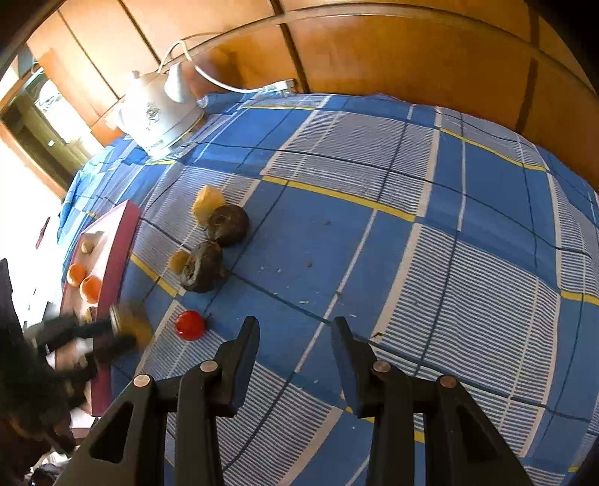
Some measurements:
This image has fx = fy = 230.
Going by depth from the camera, is the spot at (368, 77) the nearer one relative to the spot at (399, 188)? Write 1 for yes and 0 for no.
=> 0
What distance separates the spot at (405, 286) from the camera? Give it in meters. Digits only.
=> 0.156
Does the camera see the spot at (435, 302) from a shorter distance than the spot at (382, 79)? Write 1 for yes and 0 for no.
=> 1
Camera-to-spot at (362, 234) range? Give it in meters. Digits only.
=> 0.183
depth from camera for the spot at (315, 290)
Give it in meters. Digits only.
=> 0.174
how far between the spot at (362, 234) and the spot at (368, 77)
Give it in meters. Digits only.
=> 0.291
